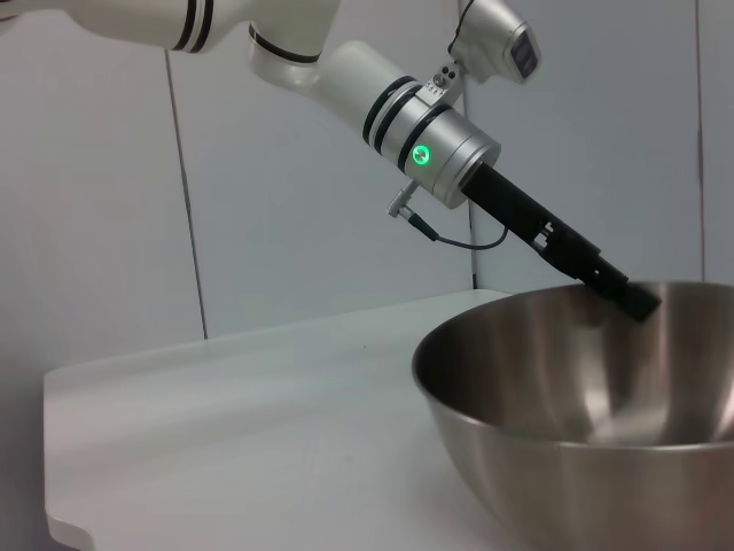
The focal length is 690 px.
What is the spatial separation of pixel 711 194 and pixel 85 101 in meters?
0.65

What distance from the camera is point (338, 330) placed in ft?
2.77

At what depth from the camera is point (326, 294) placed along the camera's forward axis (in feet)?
3.03

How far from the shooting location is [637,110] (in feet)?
2.32

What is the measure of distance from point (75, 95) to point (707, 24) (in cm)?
63.8

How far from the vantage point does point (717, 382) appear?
0.43 m

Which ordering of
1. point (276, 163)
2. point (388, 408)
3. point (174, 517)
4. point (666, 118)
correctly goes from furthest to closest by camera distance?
1. point (276, 163)
2. point (666, 118)
3. point (388, 408)
4. point (174, 517)

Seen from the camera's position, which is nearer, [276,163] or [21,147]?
[21,147]

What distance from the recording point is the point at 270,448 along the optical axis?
0.51 m

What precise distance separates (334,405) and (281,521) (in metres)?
0.18

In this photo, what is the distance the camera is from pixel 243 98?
839 mm

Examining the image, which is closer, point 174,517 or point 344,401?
point 174,517

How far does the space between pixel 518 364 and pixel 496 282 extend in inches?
20.65

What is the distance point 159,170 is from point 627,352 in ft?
1.88

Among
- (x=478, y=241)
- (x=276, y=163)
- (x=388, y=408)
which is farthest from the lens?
(x=478, y=241)

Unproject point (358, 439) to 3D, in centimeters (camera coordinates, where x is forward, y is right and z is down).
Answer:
(51.1, -1.2, 11.9)

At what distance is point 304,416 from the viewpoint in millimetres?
569

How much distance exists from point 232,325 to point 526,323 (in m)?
0.49

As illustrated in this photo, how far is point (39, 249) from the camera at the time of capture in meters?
0.77

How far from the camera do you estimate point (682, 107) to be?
0.66 m

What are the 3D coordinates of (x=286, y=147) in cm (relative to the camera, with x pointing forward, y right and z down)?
(87.0, -11.1, -16.2)

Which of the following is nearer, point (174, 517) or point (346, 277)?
point (174, 517)

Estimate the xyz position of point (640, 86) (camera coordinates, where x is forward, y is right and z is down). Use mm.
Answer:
(699, 265, -190)
